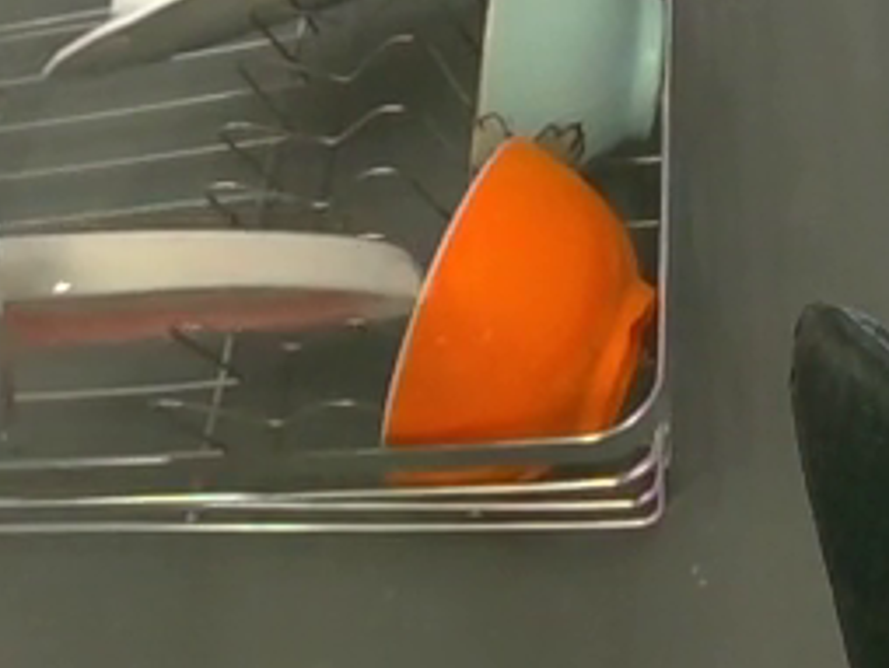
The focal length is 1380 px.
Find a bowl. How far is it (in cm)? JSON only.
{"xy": [533, 320], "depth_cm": 40.5}
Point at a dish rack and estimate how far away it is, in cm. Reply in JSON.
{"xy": [323, 120], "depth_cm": 63.2}
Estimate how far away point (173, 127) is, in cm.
66.7
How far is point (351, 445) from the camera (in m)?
0.527
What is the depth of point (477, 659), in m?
0.460
